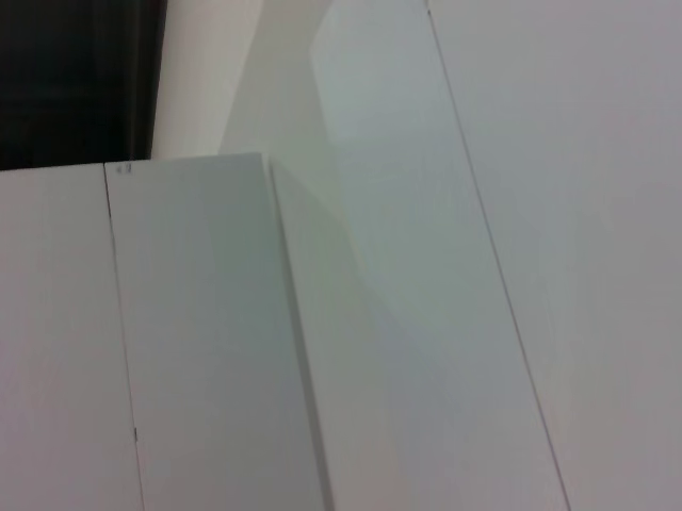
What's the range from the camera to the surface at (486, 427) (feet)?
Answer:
The depth is 2.4 feet.
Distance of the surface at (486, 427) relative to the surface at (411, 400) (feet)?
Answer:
I get 0.6 feet.
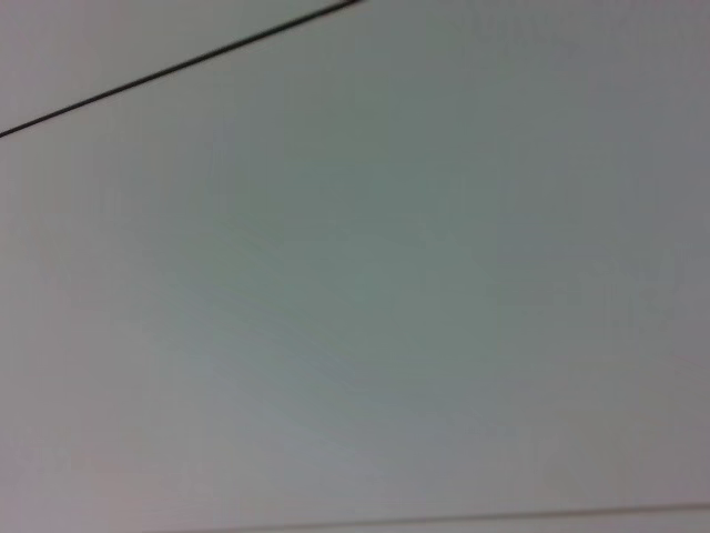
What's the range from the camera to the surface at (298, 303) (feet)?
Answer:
The depth is 1.5 feet.
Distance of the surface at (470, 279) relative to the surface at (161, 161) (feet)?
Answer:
I get 0.7 feet.
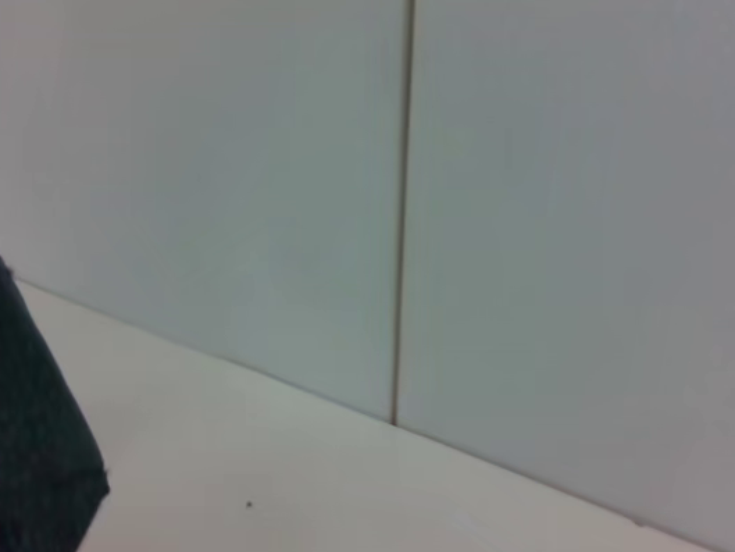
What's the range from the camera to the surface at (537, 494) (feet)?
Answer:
The depth is 1.1 feet.
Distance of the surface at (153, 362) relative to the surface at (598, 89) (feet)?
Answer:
I get 0.9 feet.
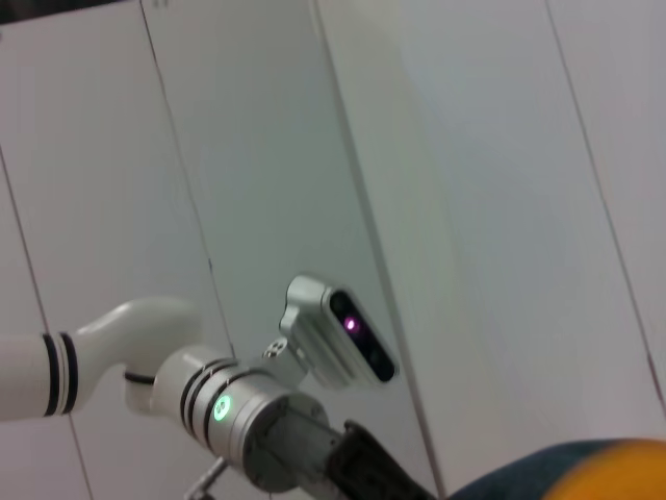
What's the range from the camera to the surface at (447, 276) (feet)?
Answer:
The depth is 3.4 feet.
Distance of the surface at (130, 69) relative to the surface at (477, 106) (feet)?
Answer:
I get 2.7 feet.
